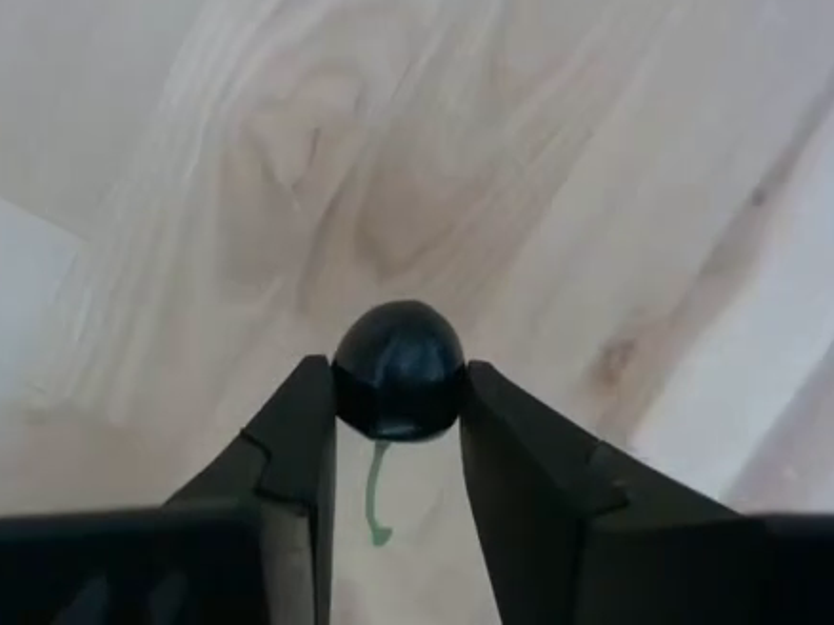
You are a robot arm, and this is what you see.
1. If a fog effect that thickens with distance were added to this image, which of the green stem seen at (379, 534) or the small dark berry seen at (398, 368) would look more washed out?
the green stem
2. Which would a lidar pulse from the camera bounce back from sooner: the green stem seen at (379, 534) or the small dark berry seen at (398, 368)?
the small dark berry
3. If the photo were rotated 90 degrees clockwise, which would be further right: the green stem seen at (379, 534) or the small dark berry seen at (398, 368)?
the small dark berry
